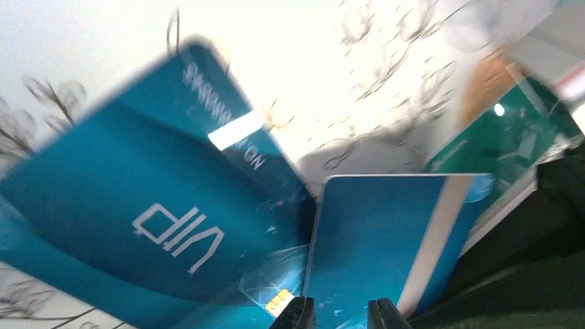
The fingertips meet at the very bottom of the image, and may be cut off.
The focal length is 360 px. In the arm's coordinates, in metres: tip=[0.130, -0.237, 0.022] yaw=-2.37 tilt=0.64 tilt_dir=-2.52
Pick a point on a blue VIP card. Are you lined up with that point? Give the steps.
Blue VIP card: pixel (153, 215)
Going straight down, the gripper lands at: (304, 275)
Gap right in the image ~ -0.034 m
Gap up in the image ~ 0.035 m
Image right, in the arm's axes = (cos(yaw), sin(yaw)) = (cos(-2.37), sin(-2.37)) = (-0.717, -0.697)
Image up, in the arm's axes = (-sin(yaw), cos(yaw)) = (0.697, -0.717)
Move = gap right * image right + gap up * image up = -0.034 * (-0.717, -0.697) + 0.035 * (0.697, -0.717) = (0.049, -0.001) m
New position = tip + move = (0.130, -0.237) + (0.049, -0.001) = (0.179, -0.238) m
Distance to move = sqrt(0.049**2 + (-0.001)**2) = 0.049 m
Lined up (within 0.02 m)? 0.049 >= 0.02, so no
